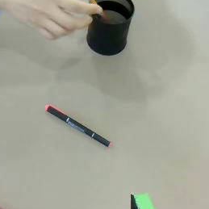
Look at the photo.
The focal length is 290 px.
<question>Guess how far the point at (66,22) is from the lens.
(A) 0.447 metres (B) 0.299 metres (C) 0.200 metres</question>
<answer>(A) 0.447 metres</answer>
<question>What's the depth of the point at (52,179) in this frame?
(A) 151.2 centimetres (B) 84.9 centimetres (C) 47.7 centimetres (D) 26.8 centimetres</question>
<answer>(C) 47.7 centimetres</answer>
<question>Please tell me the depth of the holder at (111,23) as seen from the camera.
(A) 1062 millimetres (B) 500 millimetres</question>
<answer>(B) 500 millimetres</answer>
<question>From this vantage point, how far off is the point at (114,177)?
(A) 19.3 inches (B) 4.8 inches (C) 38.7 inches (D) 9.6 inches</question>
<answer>(A) 19.3 inches</answer>
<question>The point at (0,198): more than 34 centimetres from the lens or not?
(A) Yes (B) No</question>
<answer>(A) Yes</answer>
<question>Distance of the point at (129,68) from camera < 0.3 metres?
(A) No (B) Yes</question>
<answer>(A) No</answer>
